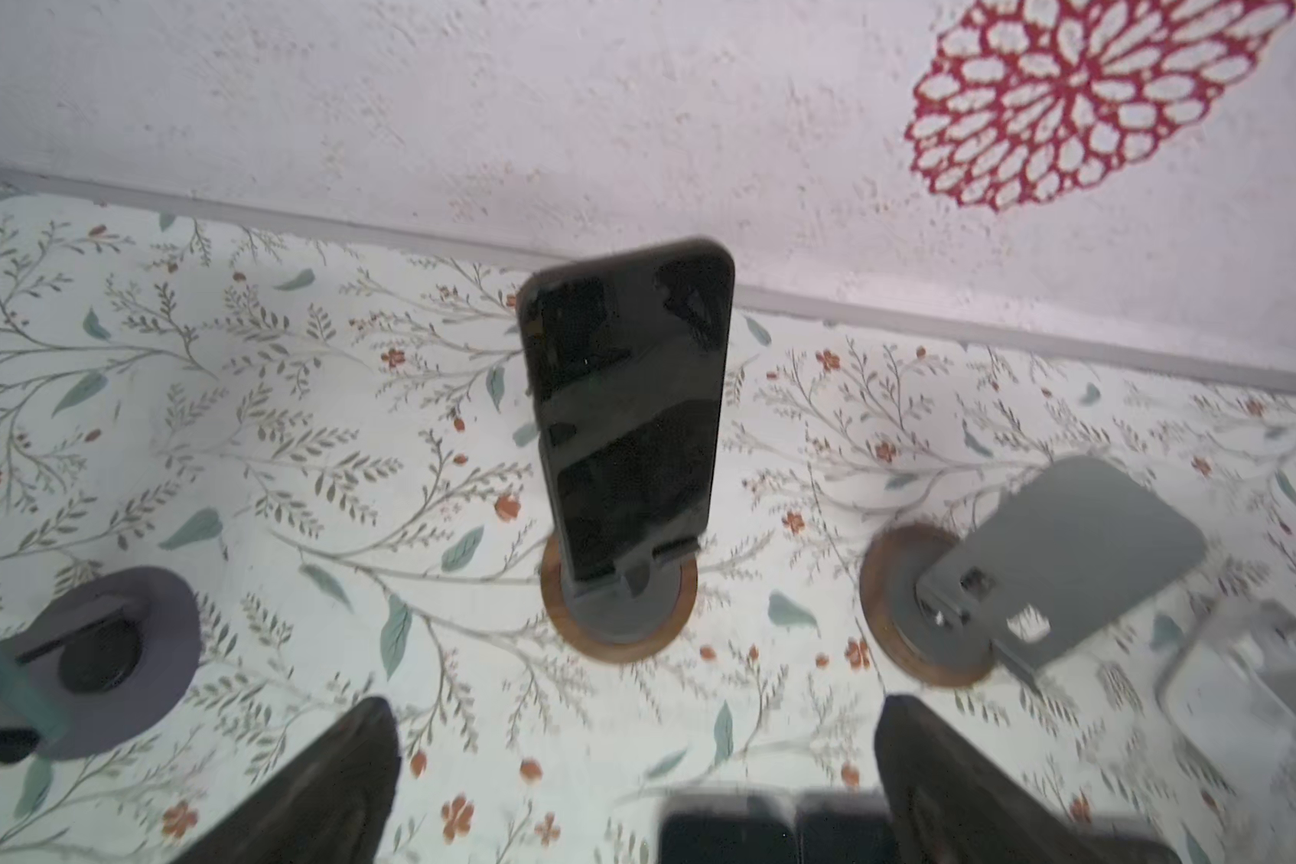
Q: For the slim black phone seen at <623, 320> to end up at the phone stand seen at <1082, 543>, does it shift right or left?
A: right
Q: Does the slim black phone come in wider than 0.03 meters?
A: yes
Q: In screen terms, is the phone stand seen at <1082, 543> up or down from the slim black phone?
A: down
